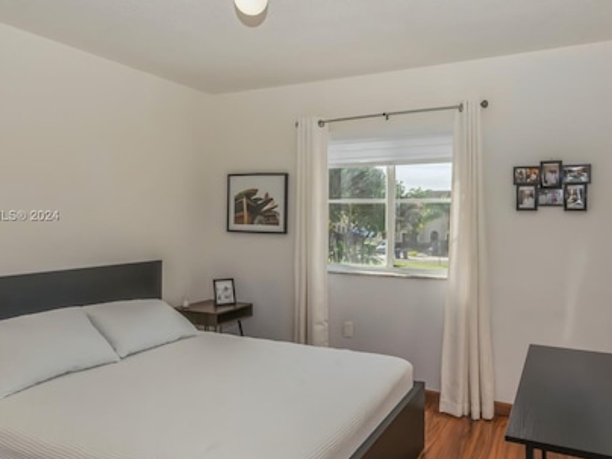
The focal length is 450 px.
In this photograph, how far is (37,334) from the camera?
2550mm

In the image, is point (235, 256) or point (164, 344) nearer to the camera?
point (164, 344)

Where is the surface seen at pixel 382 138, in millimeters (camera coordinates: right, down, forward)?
(618, -727, 3552)

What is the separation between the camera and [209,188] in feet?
14.5

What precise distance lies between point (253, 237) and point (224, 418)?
7.86ft

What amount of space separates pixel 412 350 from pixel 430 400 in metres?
0.38

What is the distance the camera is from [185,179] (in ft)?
13.7

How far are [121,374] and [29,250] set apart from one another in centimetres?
111

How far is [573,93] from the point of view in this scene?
284cm

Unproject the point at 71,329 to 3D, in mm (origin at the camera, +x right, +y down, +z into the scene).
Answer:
(-1290, 553, 2688)

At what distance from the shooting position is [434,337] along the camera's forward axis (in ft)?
11.1

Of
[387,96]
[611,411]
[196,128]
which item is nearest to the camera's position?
[611,411]

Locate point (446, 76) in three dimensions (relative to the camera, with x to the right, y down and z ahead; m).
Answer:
(1.05, -1.15, 3.27)

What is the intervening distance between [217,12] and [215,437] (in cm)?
215

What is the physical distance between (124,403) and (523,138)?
2.84 m

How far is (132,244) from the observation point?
12.1 ft

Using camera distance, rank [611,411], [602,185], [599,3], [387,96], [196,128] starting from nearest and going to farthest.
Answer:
1. [611,411]
2. [599,3]
3. [602,185]
4. [387,96]
5. [196,128]

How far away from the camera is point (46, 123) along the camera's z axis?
3.08 meters

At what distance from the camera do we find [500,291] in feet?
10.2

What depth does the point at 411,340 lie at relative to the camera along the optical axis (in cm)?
347

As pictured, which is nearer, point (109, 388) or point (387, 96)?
point (109, 388)

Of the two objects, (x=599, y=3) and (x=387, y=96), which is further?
(x=387, y=96)

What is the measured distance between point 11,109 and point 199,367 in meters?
1.93
